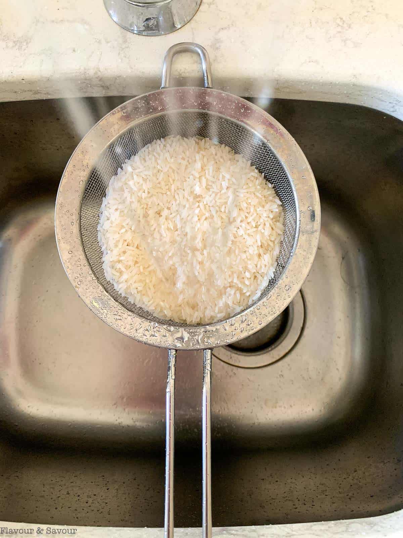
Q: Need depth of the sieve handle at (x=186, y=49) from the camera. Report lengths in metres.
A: About 0.406 m from the camera.
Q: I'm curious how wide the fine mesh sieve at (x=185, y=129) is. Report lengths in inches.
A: Probably around 7.9 in.
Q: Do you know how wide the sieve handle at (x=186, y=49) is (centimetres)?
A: 4.1 cm
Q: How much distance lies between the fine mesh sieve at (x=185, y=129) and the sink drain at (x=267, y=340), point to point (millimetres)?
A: It's about 248 mm.
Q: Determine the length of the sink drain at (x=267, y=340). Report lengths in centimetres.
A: It comes to about 10.3 cm.
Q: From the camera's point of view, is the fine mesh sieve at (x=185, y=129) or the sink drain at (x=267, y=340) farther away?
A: It would be the sink drain.
